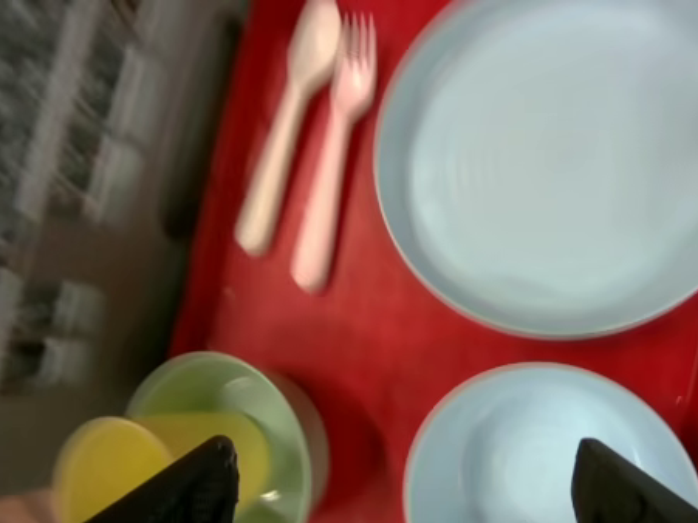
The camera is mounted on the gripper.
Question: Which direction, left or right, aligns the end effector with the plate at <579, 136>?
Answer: right

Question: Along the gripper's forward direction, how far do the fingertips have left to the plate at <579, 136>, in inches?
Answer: 7.5

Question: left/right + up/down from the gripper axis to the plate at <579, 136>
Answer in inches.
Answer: 3.5 to the right, 1.2 up

